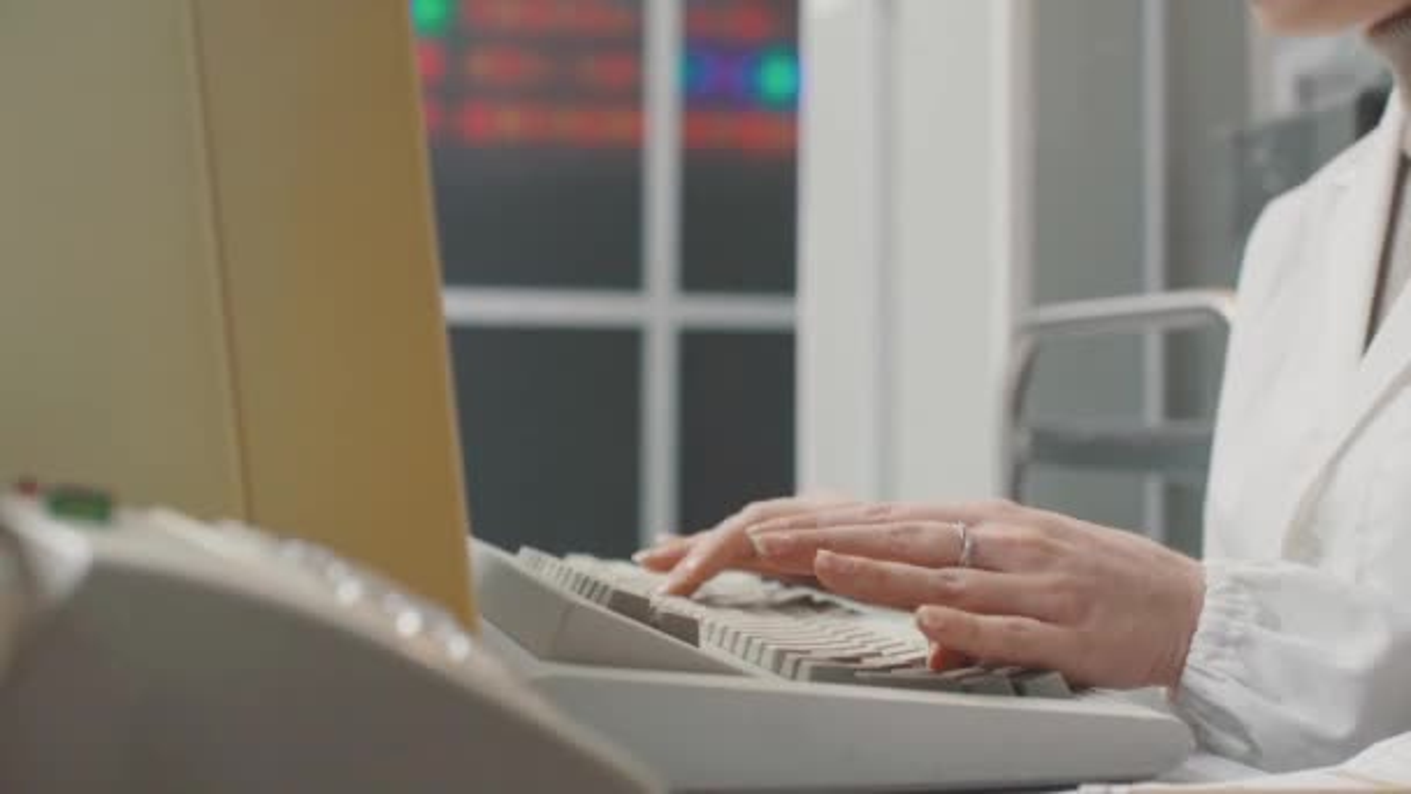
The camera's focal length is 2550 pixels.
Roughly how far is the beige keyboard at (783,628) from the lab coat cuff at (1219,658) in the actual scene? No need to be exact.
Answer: 16 cm
